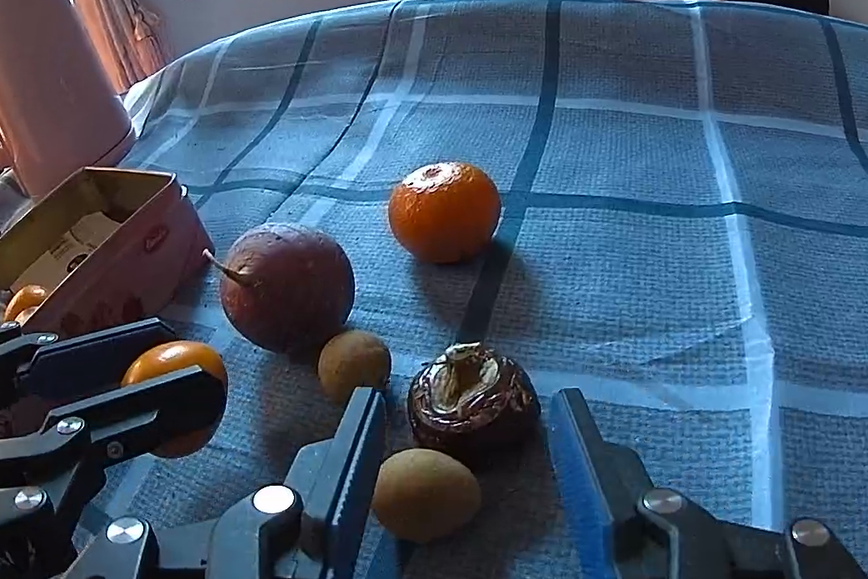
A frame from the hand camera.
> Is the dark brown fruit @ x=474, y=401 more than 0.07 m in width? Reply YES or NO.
NO
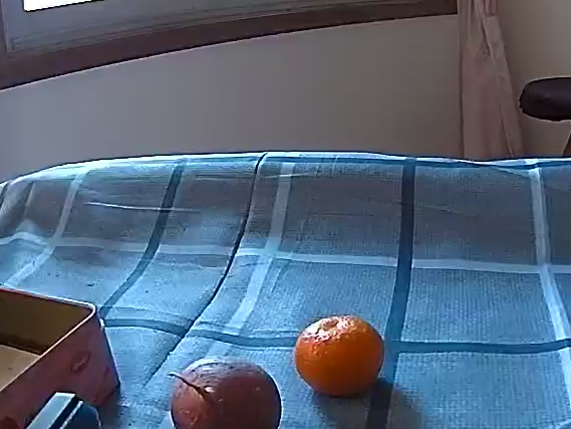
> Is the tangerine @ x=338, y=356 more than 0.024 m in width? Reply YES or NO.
YES
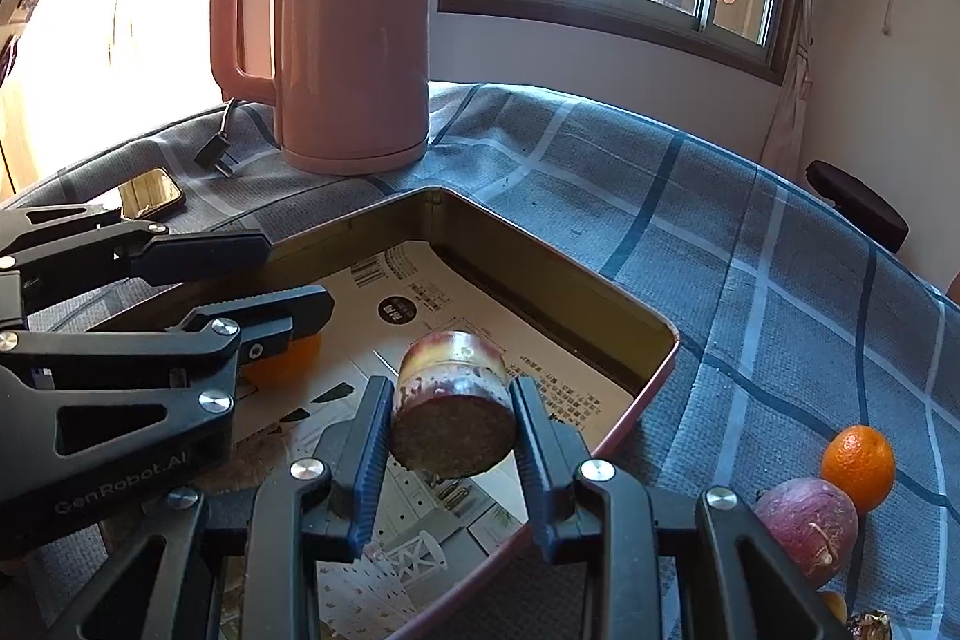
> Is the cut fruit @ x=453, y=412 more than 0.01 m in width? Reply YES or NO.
YES
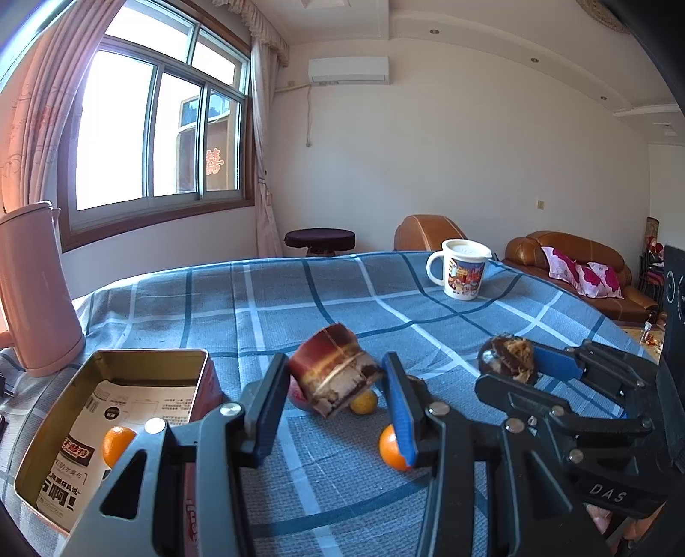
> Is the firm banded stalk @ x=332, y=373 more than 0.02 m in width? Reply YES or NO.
YES
